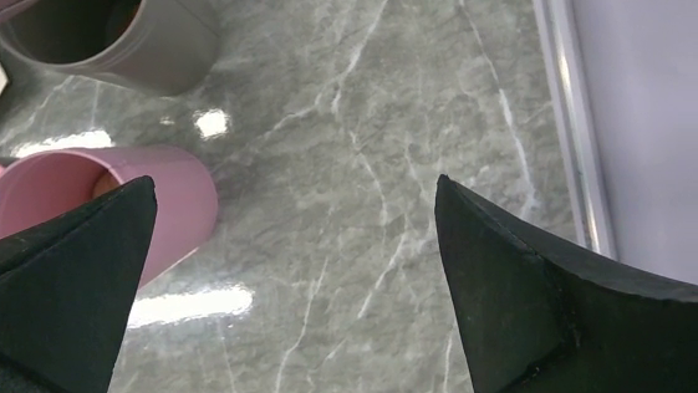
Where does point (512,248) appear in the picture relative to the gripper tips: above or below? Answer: below
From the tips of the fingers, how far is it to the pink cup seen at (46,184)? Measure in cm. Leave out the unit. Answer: 25.5
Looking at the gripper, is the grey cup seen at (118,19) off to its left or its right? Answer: left
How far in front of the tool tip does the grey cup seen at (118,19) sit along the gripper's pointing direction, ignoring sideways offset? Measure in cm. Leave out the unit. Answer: 27.0
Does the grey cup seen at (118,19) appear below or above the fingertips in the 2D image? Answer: above
